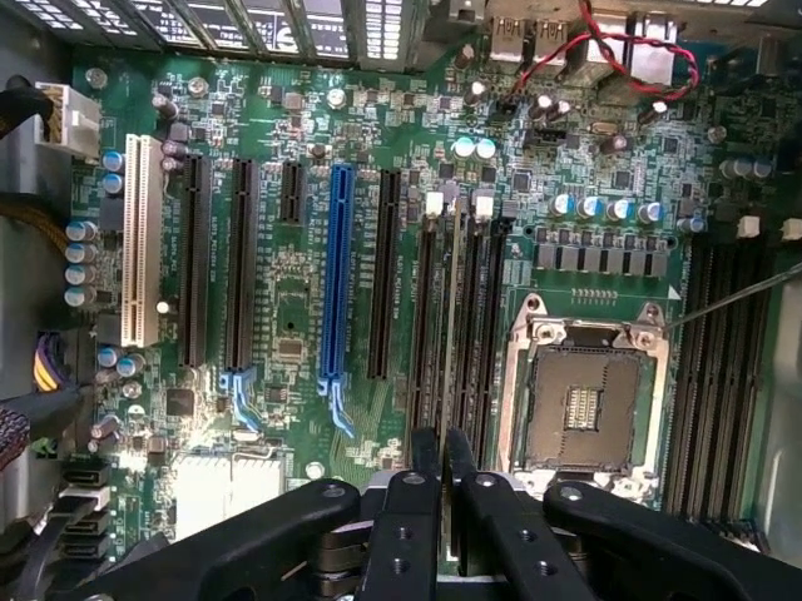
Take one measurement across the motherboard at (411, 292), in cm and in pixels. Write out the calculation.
Real span ≈ 27.4 cm
Opposite edges: (69, 303), (688, 284)
Apparent span = √((688 − 69)² + (303 − 284)²) = 619 px
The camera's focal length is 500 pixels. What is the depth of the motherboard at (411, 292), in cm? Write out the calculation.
Distance = focal length × real span / apparent span = 500 × 27.4 / 619 = 22.1 cm
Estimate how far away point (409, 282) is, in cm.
22.1
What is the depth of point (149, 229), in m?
0.202
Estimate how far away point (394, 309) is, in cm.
22.1
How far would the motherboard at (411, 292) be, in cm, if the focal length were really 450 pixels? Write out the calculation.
Distance = focal length × real span / apparent span = 450 × 27.4 / 619 = 19.9 cm
